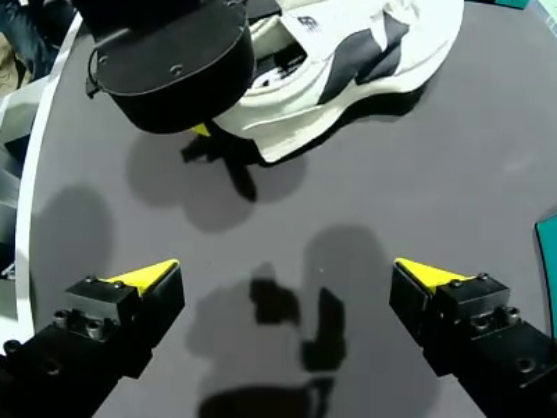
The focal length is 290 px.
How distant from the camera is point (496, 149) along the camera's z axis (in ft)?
0.909

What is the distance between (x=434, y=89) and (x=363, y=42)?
0.515 ft

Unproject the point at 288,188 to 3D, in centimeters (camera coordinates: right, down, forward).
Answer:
(0.9, -2.0, 28.0)

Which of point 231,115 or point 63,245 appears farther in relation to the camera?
point 63,245

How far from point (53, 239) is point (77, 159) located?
10.5 cm

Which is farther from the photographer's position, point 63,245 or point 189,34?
point 63,245

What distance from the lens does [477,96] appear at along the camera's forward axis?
297 mm

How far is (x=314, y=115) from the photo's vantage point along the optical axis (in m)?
0.242

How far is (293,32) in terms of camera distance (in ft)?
0.622

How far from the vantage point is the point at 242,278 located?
0.261 meters

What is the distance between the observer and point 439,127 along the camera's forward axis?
0.944 feet

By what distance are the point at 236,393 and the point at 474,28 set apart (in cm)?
58.4

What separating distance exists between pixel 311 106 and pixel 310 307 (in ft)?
0.566

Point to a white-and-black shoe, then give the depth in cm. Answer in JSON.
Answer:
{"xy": [349, 63], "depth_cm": 20.7}

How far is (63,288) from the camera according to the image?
0.262 meters

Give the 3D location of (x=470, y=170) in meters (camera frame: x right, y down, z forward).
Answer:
(0.210, -0.035, 0.273)

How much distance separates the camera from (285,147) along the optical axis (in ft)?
0.863

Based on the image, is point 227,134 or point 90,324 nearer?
point 90,324
